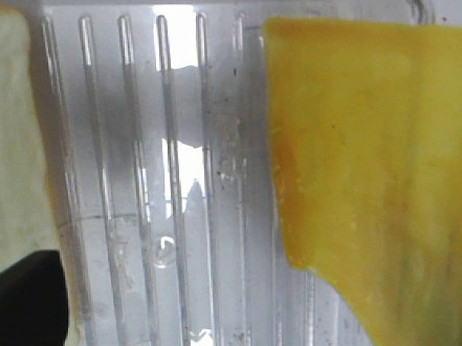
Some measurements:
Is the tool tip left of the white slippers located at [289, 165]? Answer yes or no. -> not in this picture
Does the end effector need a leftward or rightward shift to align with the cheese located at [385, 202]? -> right
